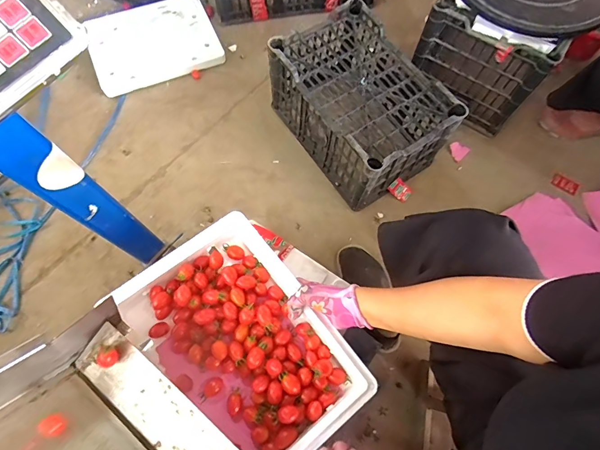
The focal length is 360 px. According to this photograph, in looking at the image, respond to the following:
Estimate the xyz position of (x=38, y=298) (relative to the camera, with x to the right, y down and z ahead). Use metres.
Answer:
(-0.601, 0.170, 0.820)

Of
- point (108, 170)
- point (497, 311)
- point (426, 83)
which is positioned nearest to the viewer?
point (497, 311)

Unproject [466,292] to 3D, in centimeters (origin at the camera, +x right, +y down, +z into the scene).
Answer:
(18.8, 7.6, 40.7)

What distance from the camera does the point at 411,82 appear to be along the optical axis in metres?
0.81

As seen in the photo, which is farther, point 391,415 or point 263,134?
point 263,134

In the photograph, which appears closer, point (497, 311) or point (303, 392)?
point (497, 311)

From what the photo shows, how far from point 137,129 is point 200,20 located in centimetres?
38.3

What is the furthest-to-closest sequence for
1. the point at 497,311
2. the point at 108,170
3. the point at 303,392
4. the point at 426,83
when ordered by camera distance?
the point at 108,170, the point at 426,83, the point at 303,392, the point at 497,311

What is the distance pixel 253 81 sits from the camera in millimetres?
1024

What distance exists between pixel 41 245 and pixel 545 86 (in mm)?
1364

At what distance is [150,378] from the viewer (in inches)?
17.50

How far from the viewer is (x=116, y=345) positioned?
1.479 ft

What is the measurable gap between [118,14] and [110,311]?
38.05 inches

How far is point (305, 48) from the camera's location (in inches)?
33.20

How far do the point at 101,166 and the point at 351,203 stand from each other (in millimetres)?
657

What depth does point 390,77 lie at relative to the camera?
2.683 ft

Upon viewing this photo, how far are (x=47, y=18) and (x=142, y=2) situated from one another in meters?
0.93

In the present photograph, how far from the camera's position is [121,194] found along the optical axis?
93.2cm

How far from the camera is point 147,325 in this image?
1.810 ft

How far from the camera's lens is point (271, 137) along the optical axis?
0.98 metres

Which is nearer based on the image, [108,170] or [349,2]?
[349,2]

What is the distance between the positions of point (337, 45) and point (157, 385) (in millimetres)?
777

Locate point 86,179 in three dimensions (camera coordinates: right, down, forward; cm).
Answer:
(-28.9, -6.2, 48.6)
